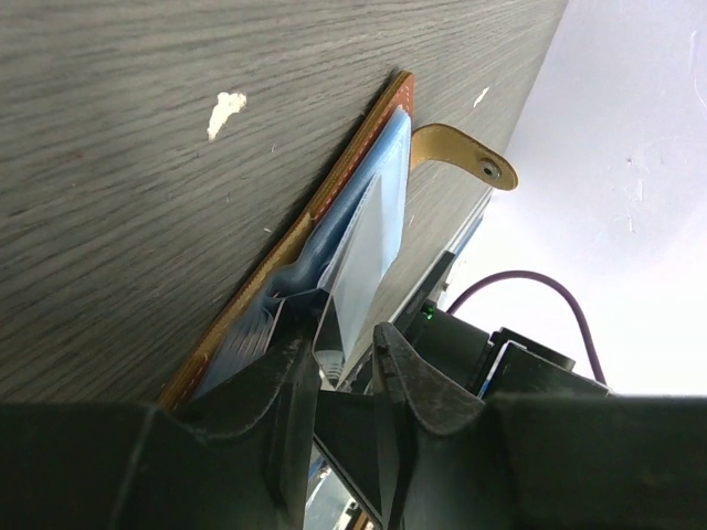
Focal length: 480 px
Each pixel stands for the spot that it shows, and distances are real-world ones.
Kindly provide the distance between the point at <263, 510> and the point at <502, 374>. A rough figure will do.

0.31 meters

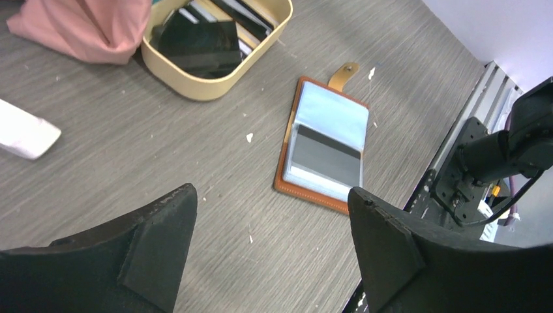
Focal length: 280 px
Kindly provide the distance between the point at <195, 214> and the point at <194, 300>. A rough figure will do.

0.13 meters

